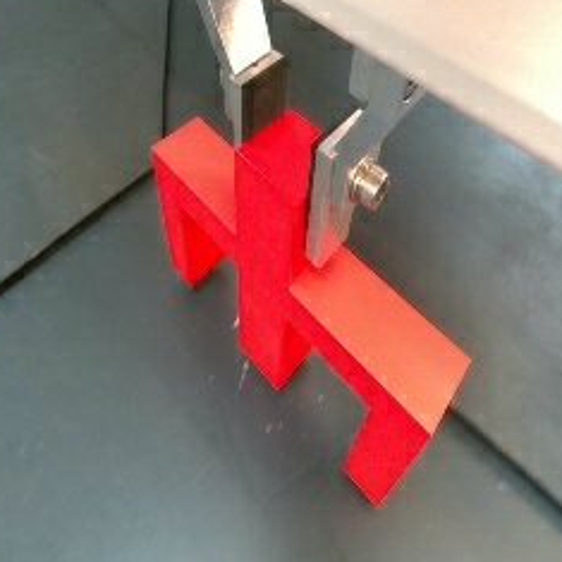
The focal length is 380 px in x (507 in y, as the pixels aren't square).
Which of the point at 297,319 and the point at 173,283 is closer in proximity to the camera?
the point at 297,319

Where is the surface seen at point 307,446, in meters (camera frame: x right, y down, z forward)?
(0.014, 0.065, 0.196)

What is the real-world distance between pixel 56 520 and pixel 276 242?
14.3cm

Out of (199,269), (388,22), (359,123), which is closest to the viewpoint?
(388,22)

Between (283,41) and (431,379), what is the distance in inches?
7.55

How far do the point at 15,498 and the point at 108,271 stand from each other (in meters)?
0.110

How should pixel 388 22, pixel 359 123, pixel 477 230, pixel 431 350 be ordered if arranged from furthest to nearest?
pixel 477 230
pixel 431 350
pixel 359 123
pixel 388 22

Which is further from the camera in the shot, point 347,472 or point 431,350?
point 347,472

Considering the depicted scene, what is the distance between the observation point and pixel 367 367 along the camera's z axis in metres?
0.137

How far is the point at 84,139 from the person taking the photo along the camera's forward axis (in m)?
0.256

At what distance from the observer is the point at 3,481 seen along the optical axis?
0.576ft

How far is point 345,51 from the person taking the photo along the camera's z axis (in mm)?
231

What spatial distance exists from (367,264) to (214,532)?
0.138 meters

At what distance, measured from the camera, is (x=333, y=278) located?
0.155m

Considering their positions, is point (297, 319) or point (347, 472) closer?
point (297, 319)

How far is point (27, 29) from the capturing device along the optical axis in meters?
0.233

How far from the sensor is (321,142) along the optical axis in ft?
0.375

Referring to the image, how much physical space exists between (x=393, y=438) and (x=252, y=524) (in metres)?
0.077

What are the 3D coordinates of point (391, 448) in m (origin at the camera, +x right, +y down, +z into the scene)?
(0.043, 0.049, 0.147)

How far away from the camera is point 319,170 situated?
117 mm

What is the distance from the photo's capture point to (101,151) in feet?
0.866

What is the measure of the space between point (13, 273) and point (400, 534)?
0.833 ft

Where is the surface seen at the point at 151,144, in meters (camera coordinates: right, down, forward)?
(-0.102, -0.081, 0.291)
